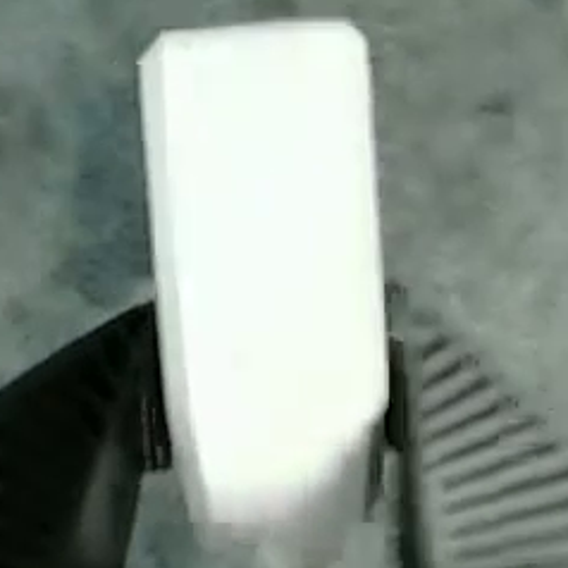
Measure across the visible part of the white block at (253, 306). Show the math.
True size ≈ 2.3 cm
Endpoints: (159, 312), (383, 298)
Size in the image = √((383 − 159)² + (312 − 298)²) = 224 px
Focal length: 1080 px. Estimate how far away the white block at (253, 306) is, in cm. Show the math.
Depth = focal length × true size / size in the image = 1080 × 2.3 / 224 = 11.1 cm
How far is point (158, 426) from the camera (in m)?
0.122
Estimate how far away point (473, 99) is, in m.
0.136
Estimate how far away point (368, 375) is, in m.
0.111
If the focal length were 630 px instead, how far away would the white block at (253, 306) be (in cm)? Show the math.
Depth = focal length × true size / size in the image = 630 × 2.3 / 224 = 6.5 cm
